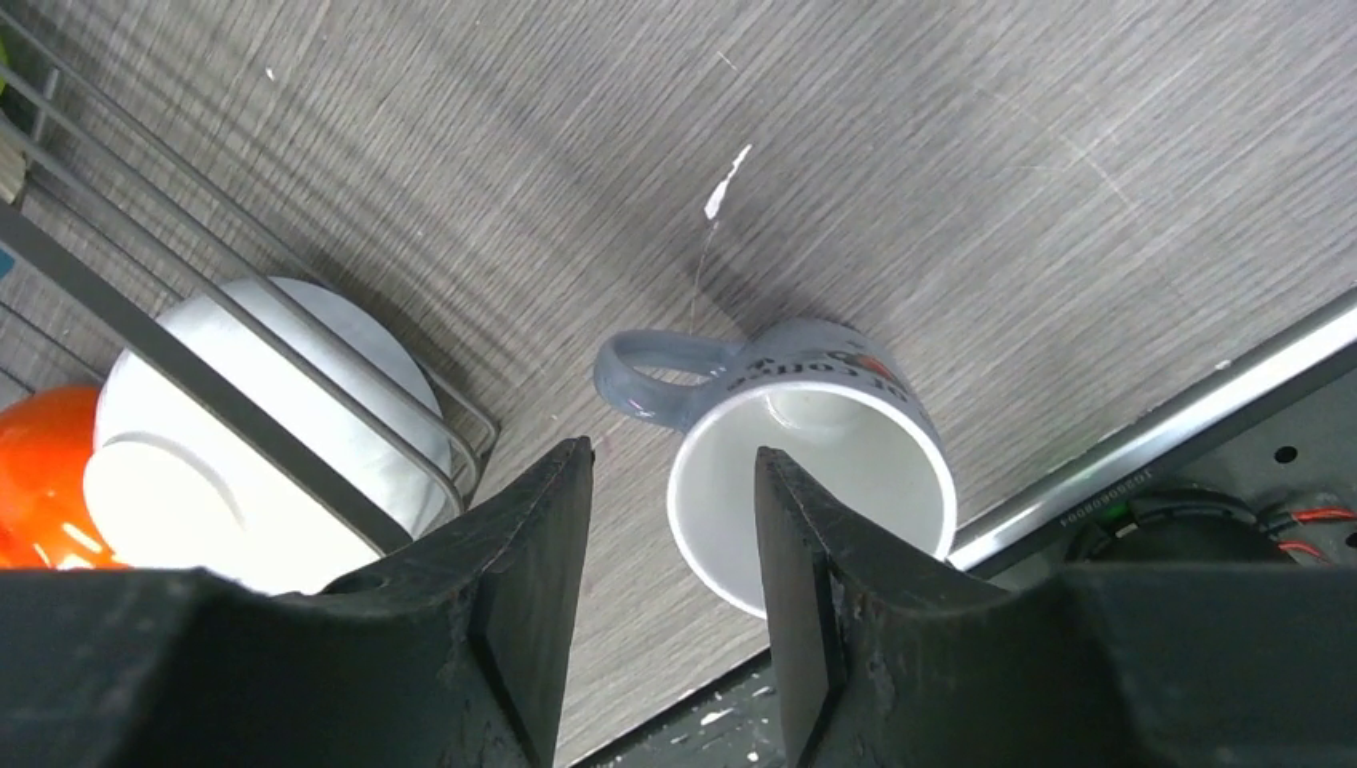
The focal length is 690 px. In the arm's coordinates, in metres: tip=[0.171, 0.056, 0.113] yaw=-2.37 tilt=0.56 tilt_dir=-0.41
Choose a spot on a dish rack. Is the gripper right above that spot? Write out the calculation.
Dish rack: at (106, 287)
Where the gripper would land: (694, 417)
Error right in the image ~ -0.131 m
Error up in the image ~ 0.034 m
Image right, in the arm's axes = (cos(yaw), sin(yaw)) = (cos(-2.37), sin(-2.37)) = (-0.717, -0.697)
Image up, in the arm's axes = (-sin(yaw), cos(yaw)) = (0.697, -0.717)
Move = error right * image right + error up * image up = -0.131 * (-0.717, -0.697) + 0.034 * (0.697, -0.717) = (0.118, 0.067) m
New position = tip + move = (0.171, 0.056) + (0.118, 0.067) = (0.289, 0.123) m
Distance to move = sqrt(0.118**2 + 0.067**2) = 0.136 m
Lined up (within 0.02 m)? 0.136 >= 0.02, so no
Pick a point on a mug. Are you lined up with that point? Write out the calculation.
Mug: at (840, 436)
Where the gripper would land: (694, 417)
Error right in the image ~ 0.037 m
Error up in the image ~ -0.035 m
Image right, in the arm's axes = (cos(yaw), sin(yaw)) = (cos(-2.37), sin(-2.37)) = (-0.717, -0.697)
Image up, in the arm's axes = (-sin(yaw), cos(yaw)) = (0.697, -0.717)
Move = error right * image right + error up * image up = 0.037 * (-0.717, -0.697) + (-0.035) * (0.697, -0.717) = (-0.051, -0.001) m
New position = tip + move = (0.171, 0.056) + (-0.051, -0.001) = (0.120, 0.055) m
Distance to move = sqrt((-0.051)**2 + (-0.001)**2) = 0.051 m
Lined up (within 0.02 m)? 0.051 >= 0.02, so no
